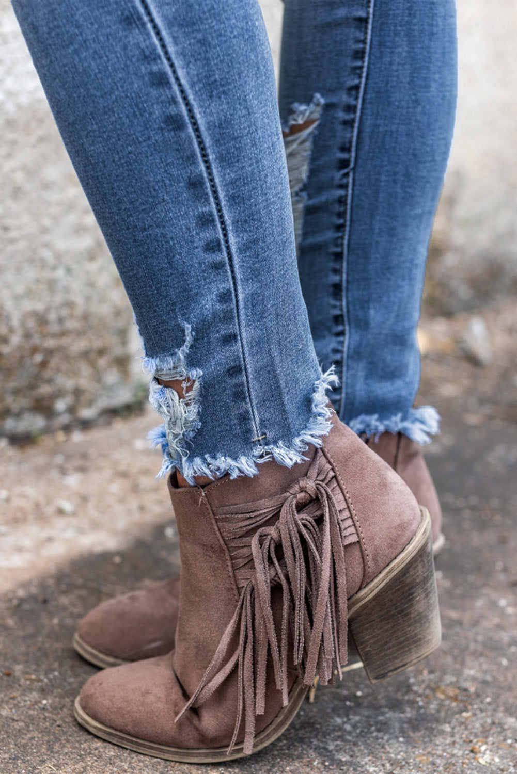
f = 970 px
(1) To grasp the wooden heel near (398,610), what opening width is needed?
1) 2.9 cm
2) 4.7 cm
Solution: 2
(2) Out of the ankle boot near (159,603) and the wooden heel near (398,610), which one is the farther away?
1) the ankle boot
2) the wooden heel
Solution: 1
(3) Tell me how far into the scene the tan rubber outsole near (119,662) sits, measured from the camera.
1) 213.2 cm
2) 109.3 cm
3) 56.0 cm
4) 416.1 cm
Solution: 3
